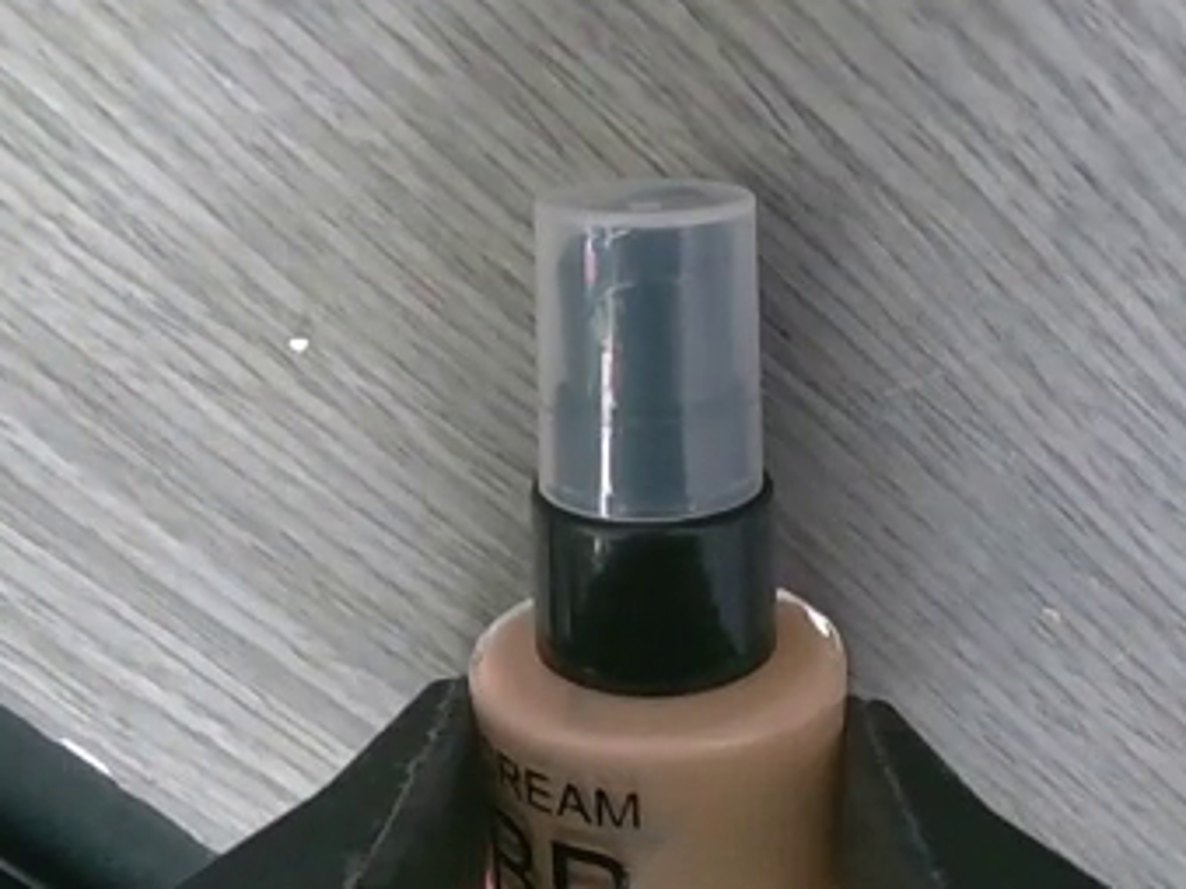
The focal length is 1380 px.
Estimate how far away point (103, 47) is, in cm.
12.7
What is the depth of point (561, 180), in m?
0.133
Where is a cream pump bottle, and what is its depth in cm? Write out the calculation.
Position in the image: (666, 694)
Edges: (470, 675), (844, 675)
Size in pixels = 844 - 470 = 374 px
Actual size ≈ 3.4 cm
Distance from the camera = focal length · actual size / size in pixels = 1380 · 3.4 / 374 = 12.5 cm
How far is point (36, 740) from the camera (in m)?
0.162
